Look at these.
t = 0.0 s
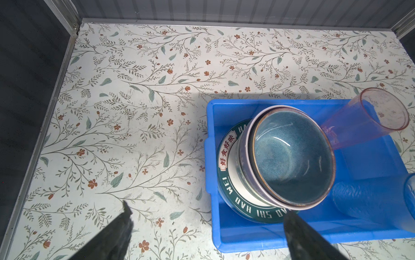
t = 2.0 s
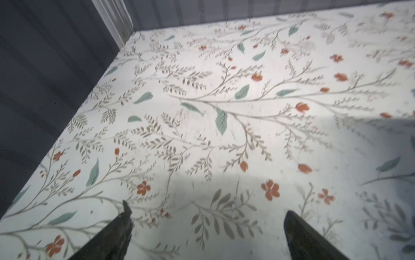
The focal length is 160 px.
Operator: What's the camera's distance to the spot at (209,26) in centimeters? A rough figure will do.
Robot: 34 cm
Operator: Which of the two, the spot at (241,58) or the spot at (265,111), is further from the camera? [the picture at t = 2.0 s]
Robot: the spot at (241,58)
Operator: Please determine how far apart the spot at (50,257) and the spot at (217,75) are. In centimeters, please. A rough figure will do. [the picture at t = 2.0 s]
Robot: 27 cm
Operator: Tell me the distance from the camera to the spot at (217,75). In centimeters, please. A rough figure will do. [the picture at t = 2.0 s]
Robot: 25 cm
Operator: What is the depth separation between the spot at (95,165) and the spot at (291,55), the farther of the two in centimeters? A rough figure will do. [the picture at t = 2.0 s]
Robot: 6 cm
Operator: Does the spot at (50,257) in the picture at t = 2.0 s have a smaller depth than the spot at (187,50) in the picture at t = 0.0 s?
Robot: yes
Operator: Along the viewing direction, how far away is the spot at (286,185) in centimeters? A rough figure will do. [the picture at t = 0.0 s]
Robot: 27 cm
